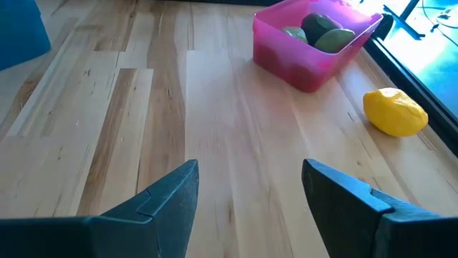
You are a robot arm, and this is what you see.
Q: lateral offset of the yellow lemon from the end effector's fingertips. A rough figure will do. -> Right: 172 millimeters
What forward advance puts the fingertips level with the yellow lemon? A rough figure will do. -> 155 millimeters
